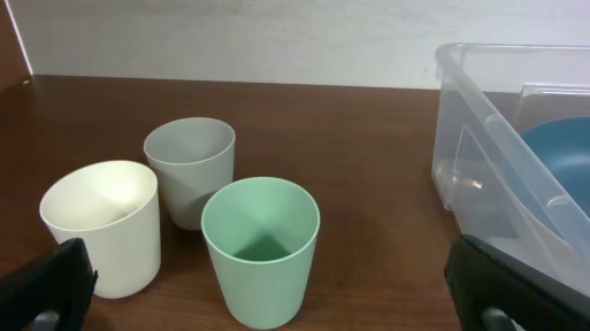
### What's the along-axis gap between the gripper tips and the container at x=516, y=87? Answer in a sentence.
The fingertips would draw level with the container after a forward move of 280 mm.

### How much lateral travel brings the tool tip in line with the container? Answer in a sentence.
The left/right displacement of the container relative to the tool tip is 244 mm to the right.

### How far forward of the tool tip is the green cup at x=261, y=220, along the tool axis? Answer in a sentence.
Projected onto the approach axis, the distance from the fingertips to the green cup comes to 155 mm.

### teleop check: sideways distance from claw to the green cup? Answer in a sentence.
The left-right offset of the green cup with respect to the end effector is 9 mm to the left.

